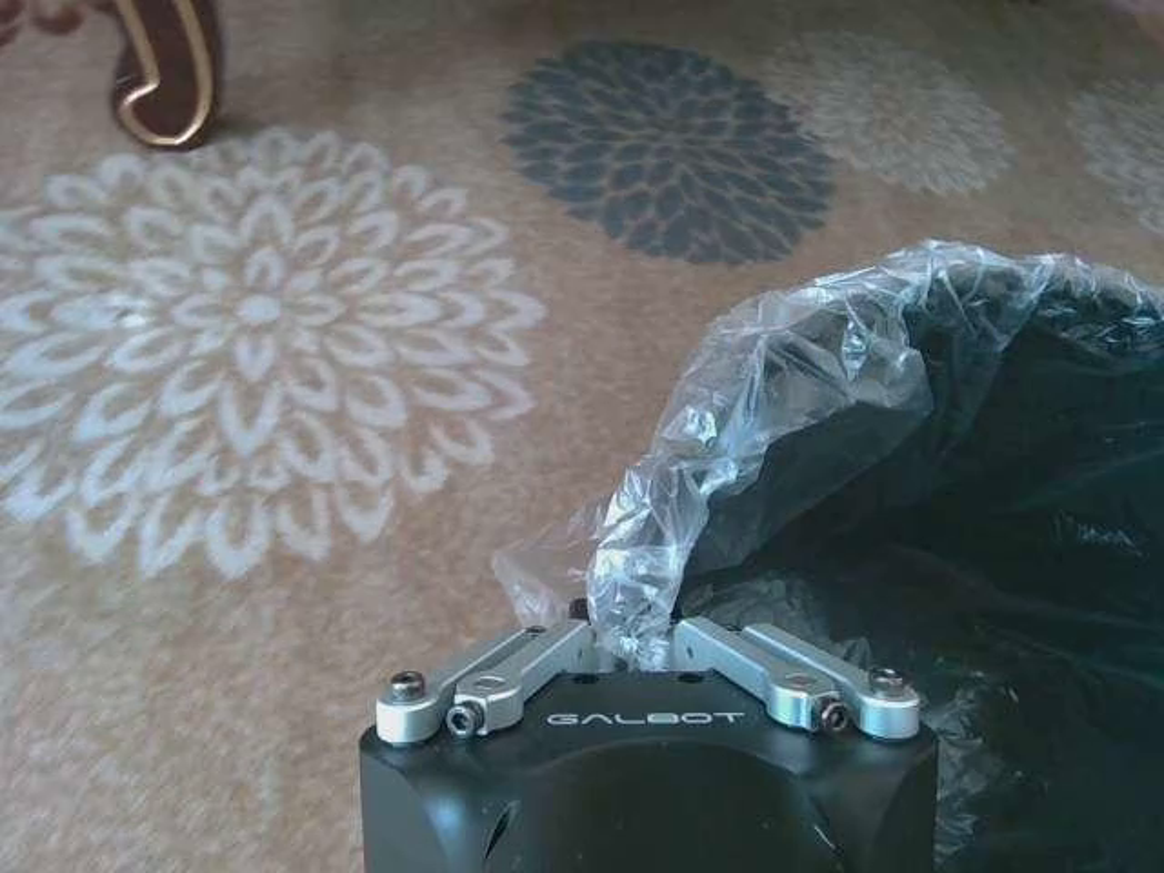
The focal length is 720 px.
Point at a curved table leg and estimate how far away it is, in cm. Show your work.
Position in the image: (168, 82)
Endpoints: (117, 74), (219, 74)
Size in the image = 219 - 117 = 102 px
Actual size ≈ 8.6 cm
Depth = focal length * actual size / size in the image = 720 * 8.6 / 102 = 60.7 cm
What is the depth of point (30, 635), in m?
0.416
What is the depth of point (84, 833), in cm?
37.4
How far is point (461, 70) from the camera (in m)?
0.773
